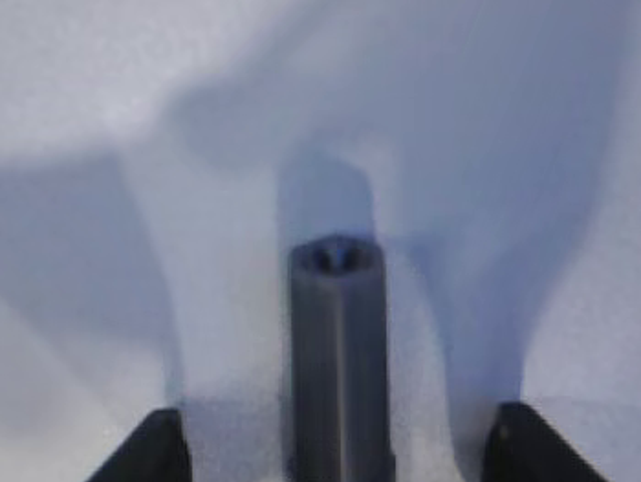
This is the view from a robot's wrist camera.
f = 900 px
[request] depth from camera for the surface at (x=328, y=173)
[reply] roughly 11 centimeters
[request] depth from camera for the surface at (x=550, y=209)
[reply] roughly 11 centimeters
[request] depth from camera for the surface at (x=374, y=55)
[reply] roughly 10 centimeters
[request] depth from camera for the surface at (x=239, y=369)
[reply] roughly 12 centimeters
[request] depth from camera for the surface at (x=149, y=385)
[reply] roughly 12 centimeters
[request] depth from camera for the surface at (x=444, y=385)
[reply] roughly 12 centimeters
